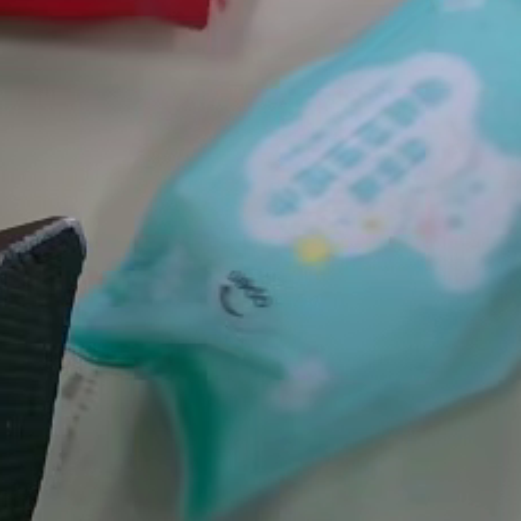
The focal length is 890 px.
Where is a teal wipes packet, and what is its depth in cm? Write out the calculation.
Location: (392, 164)
Opposite edges: (291, 76), (500, 380)
Size in pixels = √((500 − 291)² + (380 − 76)²) = 369 px
Real size ≈ 5.4 cm
Distance = focal length × real size ÷ size in pixels = 890 × 5.4 ÷ 369 = 13.0 cm
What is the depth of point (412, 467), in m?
0.121
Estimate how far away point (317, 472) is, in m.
0.120
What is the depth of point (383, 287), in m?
0.117
